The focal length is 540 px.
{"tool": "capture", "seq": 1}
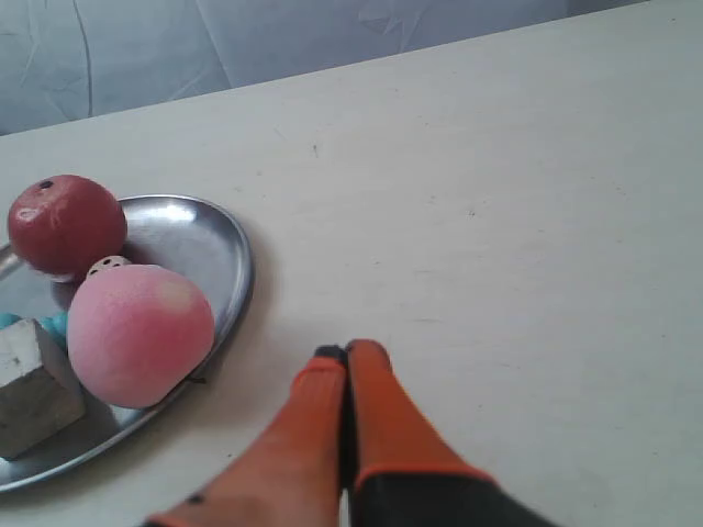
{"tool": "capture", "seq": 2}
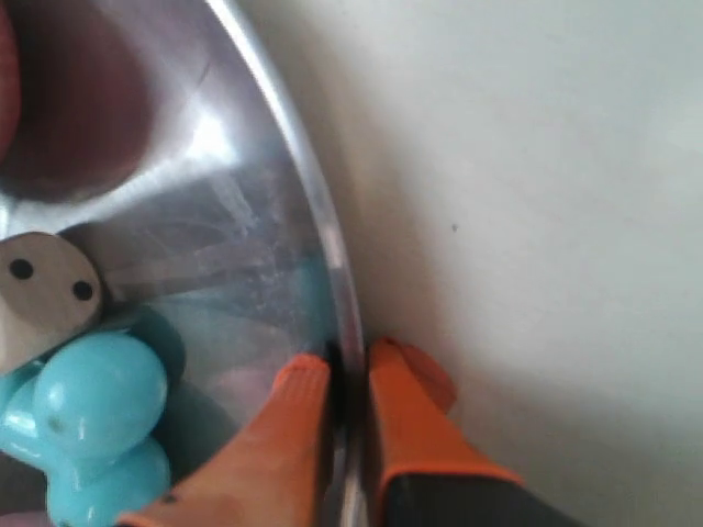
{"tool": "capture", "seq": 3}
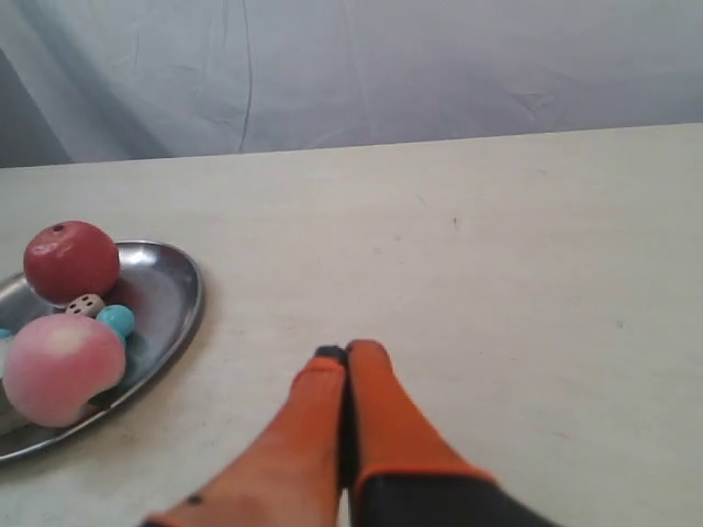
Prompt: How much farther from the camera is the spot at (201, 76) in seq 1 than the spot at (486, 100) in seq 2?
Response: 68.4 cm

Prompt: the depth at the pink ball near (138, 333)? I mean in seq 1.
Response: roughly 26.8 cm

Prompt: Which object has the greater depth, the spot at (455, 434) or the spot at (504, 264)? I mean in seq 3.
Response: the spot at (504, 264)

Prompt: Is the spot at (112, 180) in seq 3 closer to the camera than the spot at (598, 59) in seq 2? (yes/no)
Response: no

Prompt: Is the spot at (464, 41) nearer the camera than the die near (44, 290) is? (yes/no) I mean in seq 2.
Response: yes

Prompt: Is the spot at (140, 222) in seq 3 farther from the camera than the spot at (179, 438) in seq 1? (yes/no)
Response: yes

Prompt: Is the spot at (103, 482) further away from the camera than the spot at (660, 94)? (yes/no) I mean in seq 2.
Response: yes

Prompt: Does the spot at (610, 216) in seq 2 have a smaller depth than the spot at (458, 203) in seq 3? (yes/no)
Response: yes

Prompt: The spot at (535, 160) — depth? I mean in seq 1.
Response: roughly 41.5 cm

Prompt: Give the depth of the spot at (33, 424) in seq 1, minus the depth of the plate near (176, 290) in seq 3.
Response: -19.9 cm

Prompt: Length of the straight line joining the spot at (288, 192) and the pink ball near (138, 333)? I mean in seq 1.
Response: roughly 21.5 cm

